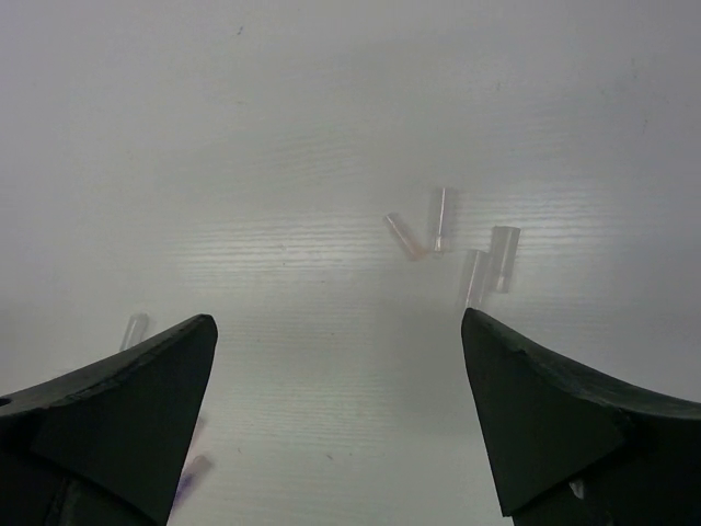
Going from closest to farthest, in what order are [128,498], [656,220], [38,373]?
[128,498] → [656,220] → [38,373]

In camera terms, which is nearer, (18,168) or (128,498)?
(128,498)

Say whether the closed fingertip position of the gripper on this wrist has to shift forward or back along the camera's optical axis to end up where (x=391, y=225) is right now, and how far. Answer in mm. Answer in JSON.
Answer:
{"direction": "forward", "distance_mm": 127}

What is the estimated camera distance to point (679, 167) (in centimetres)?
23.9

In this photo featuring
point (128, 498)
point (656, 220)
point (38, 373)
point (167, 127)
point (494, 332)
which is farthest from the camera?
point (38, 373)

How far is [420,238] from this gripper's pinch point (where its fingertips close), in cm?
13.6

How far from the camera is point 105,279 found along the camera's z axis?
32.5 centimetres

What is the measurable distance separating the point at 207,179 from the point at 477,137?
0.18m

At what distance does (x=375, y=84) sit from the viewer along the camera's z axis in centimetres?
27.8

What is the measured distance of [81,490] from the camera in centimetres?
7.7

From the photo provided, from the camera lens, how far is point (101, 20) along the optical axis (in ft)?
1.06

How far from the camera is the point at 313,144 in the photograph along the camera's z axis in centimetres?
28.7

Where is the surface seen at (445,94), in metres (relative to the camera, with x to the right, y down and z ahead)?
(0.058, -0.107, 0.268)

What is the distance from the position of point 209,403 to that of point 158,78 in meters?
0.24

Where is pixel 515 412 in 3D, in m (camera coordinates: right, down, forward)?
(0.038, 0.034, 0.101)

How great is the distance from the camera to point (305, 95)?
289 mm

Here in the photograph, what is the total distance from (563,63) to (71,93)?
13.82 inches

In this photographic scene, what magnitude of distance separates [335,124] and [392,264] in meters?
0.10

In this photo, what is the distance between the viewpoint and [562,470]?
0.08 m

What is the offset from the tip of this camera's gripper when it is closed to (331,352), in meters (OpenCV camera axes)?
(-0.009, 0.037, 0.136)

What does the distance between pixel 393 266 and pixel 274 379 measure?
11.2 centimetres

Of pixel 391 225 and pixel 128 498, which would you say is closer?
pixel 128 498

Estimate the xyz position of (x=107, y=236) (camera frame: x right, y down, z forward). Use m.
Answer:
(-0.185, -0.023, 0.324)

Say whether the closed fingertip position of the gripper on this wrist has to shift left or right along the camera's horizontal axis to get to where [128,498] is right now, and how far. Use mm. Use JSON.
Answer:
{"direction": "left", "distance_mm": 43}

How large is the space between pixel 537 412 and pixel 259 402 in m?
0.24

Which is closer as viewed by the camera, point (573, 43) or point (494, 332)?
point (494, 332)

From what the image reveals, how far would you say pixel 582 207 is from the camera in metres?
0.25
